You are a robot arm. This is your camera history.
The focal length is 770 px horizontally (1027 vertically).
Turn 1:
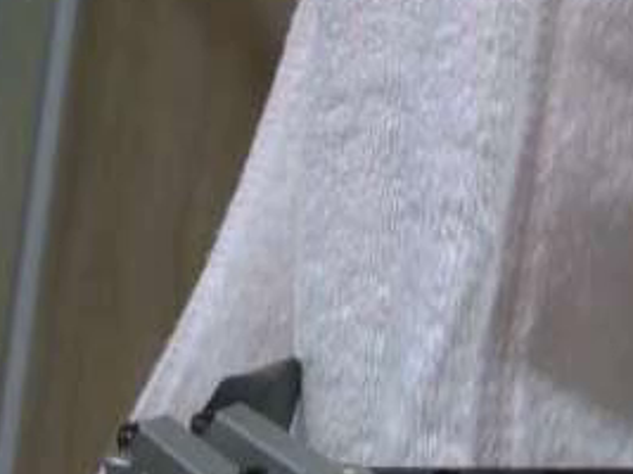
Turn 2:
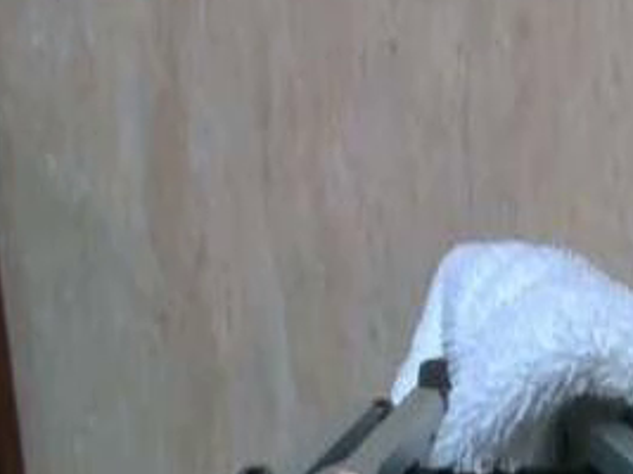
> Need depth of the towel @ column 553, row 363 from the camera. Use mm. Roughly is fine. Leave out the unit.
146
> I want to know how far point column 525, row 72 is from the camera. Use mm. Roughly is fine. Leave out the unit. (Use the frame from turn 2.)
366
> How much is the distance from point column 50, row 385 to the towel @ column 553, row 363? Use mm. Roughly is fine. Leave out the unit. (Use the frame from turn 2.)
338
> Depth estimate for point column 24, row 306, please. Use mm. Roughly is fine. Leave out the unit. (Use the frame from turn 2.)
423
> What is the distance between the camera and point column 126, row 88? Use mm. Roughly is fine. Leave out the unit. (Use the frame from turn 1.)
908
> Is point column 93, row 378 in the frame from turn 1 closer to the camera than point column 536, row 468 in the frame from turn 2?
No.
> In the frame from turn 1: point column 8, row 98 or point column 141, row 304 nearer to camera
point column 8, row 98
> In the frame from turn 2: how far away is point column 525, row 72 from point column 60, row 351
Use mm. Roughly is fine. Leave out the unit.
260
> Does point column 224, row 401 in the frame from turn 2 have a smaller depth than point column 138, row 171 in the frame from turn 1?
Yes.
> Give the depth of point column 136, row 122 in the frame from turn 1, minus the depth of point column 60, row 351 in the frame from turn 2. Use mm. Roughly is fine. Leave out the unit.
489
